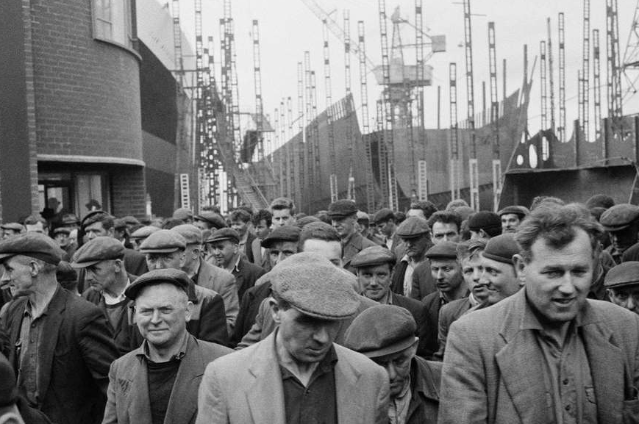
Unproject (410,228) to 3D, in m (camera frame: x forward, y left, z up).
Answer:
(7.50, -0.83, -0.15)

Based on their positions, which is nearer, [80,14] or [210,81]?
[80,14]

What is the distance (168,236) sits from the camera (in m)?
6.49

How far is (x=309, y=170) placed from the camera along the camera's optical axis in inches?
1328

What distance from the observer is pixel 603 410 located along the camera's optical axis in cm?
289

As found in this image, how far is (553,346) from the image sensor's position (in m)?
2.98

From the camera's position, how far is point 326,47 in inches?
1246

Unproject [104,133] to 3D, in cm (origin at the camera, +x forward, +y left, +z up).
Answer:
(1533, 400, 146)

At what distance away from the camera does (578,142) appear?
1973 cm

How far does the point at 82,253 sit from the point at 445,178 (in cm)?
2463

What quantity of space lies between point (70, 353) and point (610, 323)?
3.03 m

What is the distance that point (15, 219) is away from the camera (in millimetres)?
13108

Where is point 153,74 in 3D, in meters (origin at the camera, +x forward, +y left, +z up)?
(29.62, 5.96, 4.92)

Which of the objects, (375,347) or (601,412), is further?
(375,347)

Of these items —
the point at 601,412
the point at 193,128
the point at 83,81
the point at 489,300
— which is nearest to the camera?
the point at 601,412

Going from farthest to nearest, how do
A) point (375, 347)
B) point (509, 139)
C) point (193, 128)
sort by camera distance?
1. point (193, 128)
2. point (509, 139)
3. point (375, 347)

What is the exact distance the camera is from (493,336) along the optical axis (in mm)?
3001

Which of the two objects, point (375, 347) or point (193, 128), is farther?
point (193, 128)

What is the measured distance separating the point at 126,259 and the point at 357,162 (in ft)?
73.9

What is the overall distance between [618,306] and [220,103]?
106 feet

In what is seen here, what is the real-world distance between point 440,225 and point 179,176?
25489 millimetres

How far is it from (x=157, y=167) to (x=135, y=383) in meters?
25.8

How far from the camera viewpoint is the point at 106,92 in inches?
606
